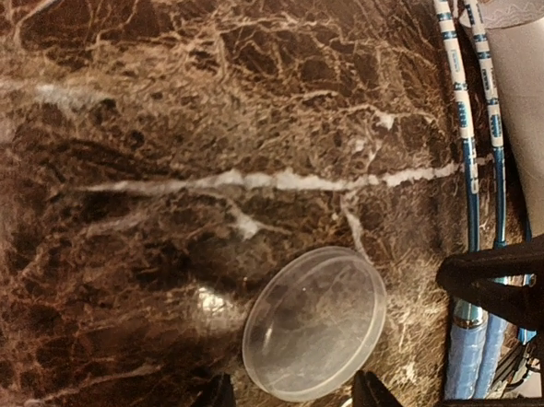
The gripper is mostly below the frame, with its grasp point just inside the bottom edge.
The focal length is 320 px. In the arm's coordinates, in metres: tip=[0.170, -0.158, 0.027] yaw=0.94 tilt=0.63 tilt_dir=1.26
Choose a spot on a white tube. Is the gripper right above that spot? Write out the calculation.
White tube: at (531, 34)
Going straight down, the gripper lands at: (264, 359)
Error right in the image ≈ 0.120 m
Error up in the image ≈ 0.134 m
Image right, in the arm's axes = (cos(yaw), sin(yaw)) = (cos(0.94), sin(0.94)) = (0.590, 0.808)
Image up, in the arm's axes = (-sin(yaw), cos(yaw)) = (-0.808, 0.590)
Move = error right · image right + error up · image up = 0.120 · (0.590, 0.808) + 0.134 · (-0.808, 0.590) = (-0.037, 0.176) m
Goal = tip + move = (0.170, -0.158) + (-0.037, 0.176) = (0.133, 0.018) m
Length of the move = √((-0.037)² + 0.176²) = 0.180 m
Lined up (within 0.02 m)? 0.180 ≥ 0.02, so no
